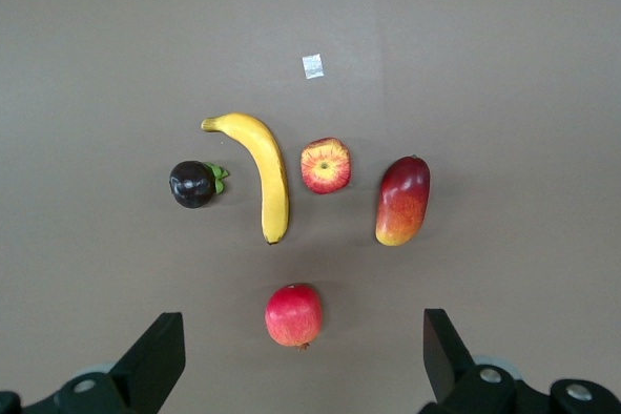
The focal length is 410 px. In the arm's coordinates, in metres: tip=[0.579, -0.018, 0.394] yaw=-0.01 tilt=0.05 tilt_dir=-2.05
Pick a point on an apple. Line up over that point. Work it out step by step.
Apple: pixel (325, 157)
Spot straight below the gripper: (331, 179)
Error right in the picture ≈ -0.006 m
Error up in the picture ≈ 0.027 m
Picture right, in the arm's axes = (cos(yaw), sin(yaw)) = (cos(-0.01), sin(-0.01)) = (1.000, -0.010)
Picture up, in the arm's axes = (-sin(yaw), cos(yaw)) = (0.010, 1.000)
Move = error right * picture right + error up * picture up = -0.006 * (1.000, -0.010) + 0.027 * (0.010, 1.000) = (-0.006, 0.027) m
Goal = tip + move = (0.579, -0.018) + (-0.006, 0.027) = (0.573, 0.009) m
Length of the move = sqrt((-0.006)^2 + 0.027^2) = 0.028 m
Already lined up (within 0.02 m)? 0.028 >= 0.02, so no
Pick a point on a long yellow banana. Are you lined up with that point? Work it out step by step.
Long yellow banana: pixel (241, 127)
Spot straight below the gripper: (331, 179)
Error right in the picture ≈ -0.116 m
Error up in the picture ≈ 0.064 m
Picture right, in the arm's axes = (cos(yaw), sin(yaw)) = (cos(-0.01), sin(-0.01)) = (1.000, -0.010)
Picture up, in the arm's axes = (-sin(yaw), cos(yaw)) = (0.010, 1.000)
Move = error right * picture right + error up * picture up = -0.116 * (1.000, -0.010) + 0.064 * (0.010, 1.000) = (-0.115, 0.065) m
Goal = tip + move = (0.579, -0.018) + (-0.115, 0.065) = (0.464, 0.047) m
Length of the move = sqrt((-0.115)^2 + 0.065^2) = 0.132 m
Lined up (within 0.02 m)? 0.132 >= 0.02, so no
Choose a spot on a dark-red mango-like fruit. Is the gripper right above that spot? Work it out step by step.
Dark-red mango-like fruit: pixel (405, 185)
Spot straight below the gripper: (331, 179)
Error right in the picture ≈ 0.092 m
Error up in the picture ≈ -0.010 m
Picture right, in the arm's axes = (cos(yaw), sin(yaw)) = (cos(-0.01), sin(-0.01)) = (1.000, -0.010)
Picture up, in the arm's axes = (-sin(yaw), cos(yaw)) = (0.010, 1.000)
Move = error right * picture right + error up * picture up = 0.092 * (1.000, -0.010) + (-0.010) * (0.010, 1.000) = (0.092, -0.011) m
Goal = tip + move = (0.579, -0.018) + (0.092, -0.011) = (0.671, -0.029) m
Length of the move = sqrt(0.092^2 + (-0.011)^2) = 0.093 m
Lined up (within 0.02 m)? 0.093 >= 0.02, so no
